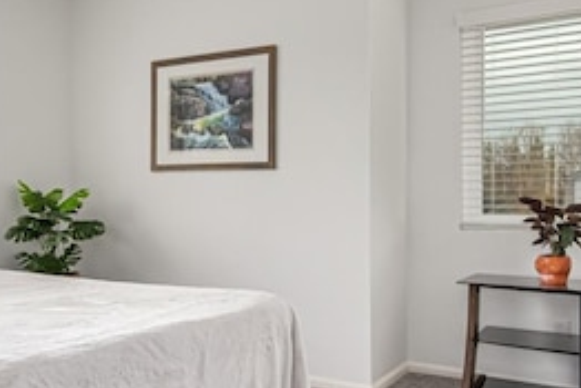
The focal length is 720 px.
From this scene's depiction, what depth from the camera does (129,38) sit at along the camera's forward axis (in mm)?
4562

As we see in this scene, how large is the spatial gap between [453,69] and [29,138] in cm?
257

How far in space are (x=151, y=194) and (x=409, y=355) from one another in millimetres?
1792

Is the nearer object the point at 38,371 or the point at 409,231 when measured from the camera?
the point at 38,371

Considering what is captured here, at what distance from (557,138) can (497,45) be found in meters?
0.60

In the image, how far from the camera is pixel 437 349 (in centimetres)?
442

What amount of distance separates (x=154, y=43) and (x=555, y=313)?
2.70m

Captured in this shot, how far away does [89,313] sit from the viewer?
7.76 feet

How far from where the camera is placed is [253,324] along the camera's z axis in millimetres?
2585

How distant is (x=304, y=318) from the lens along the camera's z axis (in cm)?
406

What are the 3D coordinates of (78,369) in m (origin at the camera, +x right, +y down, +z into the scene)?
(-0.53, 0.44, 1.76)

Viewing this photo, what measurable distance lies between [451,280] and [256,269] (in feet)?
3.59

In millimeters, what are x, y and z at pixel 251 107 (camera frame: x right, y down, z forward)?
(-237, -496, 4176)

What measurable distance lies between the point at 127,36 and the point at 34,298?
2352 millimetres

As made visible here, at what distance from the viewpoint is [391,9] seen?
421cm

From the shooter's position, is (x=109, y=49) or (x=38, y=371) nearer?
(x=38, y=371)

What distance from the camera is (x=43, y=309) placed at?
2447mm

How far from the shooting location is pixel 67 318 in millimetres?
2269

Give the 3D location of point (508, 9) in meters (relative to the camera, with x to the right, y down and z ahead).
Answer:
(1.13, -0.99, 4.21)

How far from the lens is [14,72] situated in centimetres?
427
